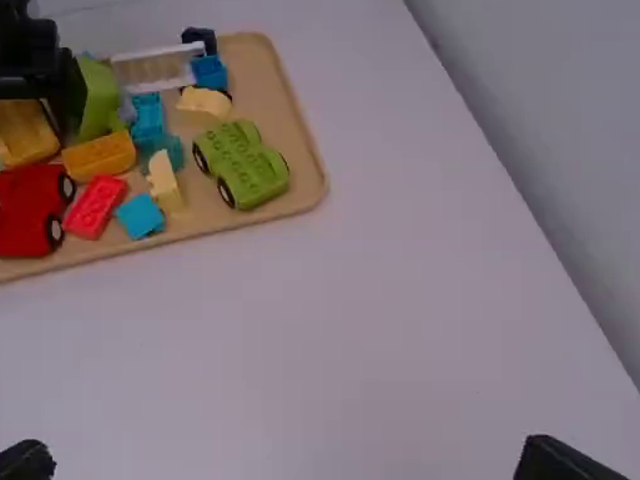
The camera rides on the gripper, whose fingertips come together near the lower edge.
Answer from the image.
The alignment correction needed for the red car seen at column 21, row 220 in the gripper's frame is 22.5 cm left and 5.7 cm down.
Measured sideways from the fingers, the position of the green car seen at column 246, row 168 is 3.5 cm left.
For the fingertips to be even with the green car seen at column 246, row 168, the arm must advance 36.6 cm.
